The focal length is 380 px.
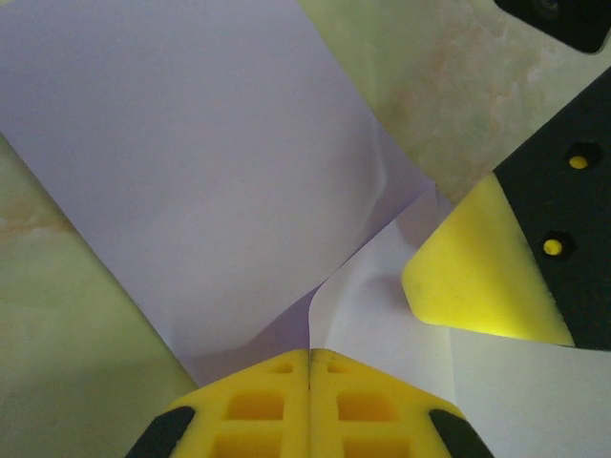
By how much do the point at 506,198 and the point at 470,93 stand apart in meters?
0.10

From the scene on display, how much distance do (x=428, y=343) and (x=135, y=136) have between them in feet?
0.34

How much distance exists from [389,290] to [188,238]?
2.38 inches

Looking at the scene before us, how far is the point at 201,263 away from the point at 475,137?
0.393ft

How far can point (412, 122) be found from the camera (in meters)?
0.14

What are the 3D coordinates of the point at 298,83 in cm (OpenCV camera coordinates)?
(-0.2, -4.9, 12.7)

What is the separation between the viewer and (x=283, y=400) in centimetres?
7.0

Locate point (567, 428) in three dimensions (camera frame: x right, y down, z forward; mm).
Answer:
(86, 66, 123)

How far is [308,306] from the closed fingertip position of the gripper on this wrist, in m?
0.01

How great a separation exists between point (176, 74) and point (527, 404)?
0.15 meters

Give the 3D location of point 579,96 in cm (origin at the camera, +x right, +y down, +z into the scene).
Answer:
(5.2, -2.5, 7.0)

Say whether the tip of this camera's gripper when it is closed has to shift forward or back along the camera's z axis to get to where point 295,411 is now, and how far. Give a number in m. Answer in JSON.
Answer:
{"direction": "back", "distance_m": 0.032}

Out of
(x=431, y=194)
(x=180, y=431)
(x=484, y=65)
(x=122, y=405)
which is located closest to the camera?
(x=180, y=431)

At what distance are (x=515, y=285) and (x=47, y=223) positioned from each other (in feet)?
0.34

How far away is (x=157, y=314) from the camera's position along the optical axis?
0.291 feet

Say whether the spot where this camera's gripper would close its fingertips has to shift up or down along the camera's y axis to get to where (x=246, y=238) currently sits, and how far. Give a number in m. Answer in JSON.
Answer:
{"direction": "up", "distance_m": 0.027}

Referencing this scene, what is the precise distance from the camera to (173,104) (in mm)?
107

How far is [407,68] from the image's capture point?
14.9 centimetres

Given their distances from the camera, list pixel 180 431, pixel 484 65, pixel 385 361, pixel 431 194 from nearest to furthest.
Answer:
pixel 180 431 → pixel 385 361 → pixel 431 194 → pixel 484 65

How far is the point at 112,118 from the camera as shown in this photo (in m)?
0.10

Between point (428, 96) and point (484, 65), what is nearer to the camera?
point (428, 96)

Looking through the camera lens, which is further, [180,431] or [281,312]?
[281,312]

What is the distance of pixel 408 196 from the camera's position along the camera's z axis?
129mm

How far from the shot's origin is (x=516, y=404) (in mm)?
118

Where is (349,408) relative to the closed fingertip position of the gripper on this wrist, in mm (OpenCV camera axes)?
(7, 5, -23)

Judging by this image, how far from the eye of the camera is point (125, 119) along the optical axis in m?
0.10

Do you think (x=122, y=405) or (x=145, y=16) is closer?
(x=122, y=405)
